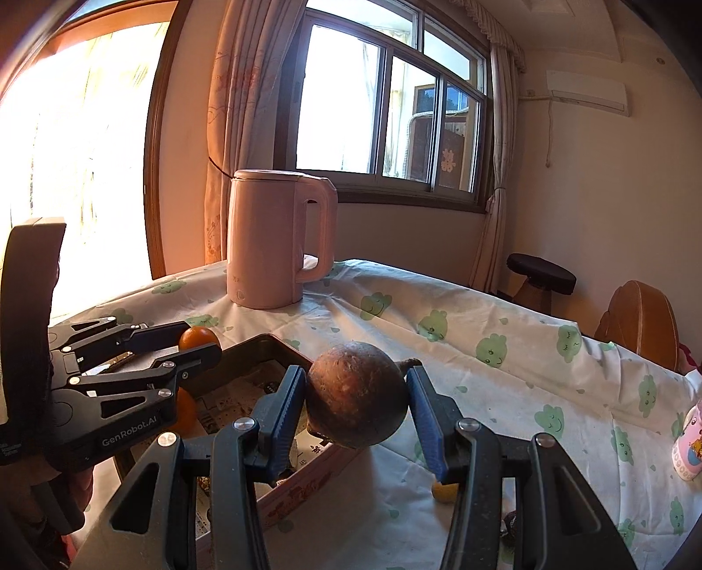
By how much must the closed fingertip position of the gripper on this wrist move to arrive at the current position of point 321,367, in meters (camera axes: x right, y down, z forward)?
(-0.015, -0.009, -0.020)

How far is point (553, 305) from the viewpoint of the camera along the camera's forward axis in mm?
1931

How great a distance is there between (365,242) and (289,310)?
1.089 metres

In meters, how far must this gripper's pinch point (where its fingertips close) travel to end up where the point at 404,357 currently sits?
0.206

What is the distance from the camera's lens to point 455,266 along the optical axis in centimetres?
205.1

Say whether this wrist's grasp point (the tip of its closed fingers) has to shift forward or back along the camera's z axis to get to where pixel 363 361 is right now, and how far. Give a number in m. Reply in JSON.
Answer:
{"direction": "back", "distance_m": 0.024}

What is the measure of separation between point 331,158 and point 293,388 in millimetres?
1372

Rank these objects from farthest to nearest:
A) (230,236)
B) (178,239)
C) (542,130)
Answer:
(542,130), (178,239), (230,236)

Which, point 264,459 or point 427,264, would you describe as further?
point 427,264

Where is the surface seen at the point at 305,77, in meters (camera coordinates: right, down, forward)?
(-0.222, -1.017, 0.892)

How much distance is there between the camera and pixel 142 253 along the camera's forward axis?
833 millimetres

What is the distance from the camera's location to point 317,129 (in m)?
1.108

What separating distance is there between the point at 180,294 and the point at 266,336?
23.9 centimetres

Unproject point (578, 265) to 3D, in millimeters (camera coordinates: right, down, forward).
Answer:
(1900, -305, 1671)

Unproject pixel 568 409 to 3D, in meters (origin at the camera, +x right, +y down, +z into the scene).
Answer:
(0.270, 0.136, 0.238)

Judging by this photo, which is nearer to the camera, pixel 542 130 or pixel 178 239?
pixel 178 239

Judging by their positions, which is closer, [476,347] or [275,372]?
[275,372]

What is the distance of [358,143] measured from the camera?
1.282m

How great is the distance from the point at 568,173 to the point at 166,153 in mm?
2707

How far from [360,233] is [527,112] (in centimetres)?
208.8

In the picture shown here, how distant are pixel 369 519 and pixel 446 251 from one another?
1.962 metres

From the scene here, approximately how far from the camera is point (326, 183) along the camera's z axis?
35.4cm

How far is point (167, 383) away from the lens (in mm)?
117

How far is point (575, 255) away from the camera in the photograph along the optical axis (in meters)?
1.680

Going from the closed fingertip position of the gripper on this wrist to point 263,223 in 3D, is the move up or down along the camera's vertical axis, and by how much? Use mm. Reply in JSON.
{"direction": "up", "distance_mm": 150}

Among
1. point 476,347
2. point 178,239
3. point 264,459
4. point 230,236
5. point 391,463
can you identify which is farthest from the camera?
point 178,239

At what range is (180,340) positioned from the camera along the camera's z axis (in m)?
0.167
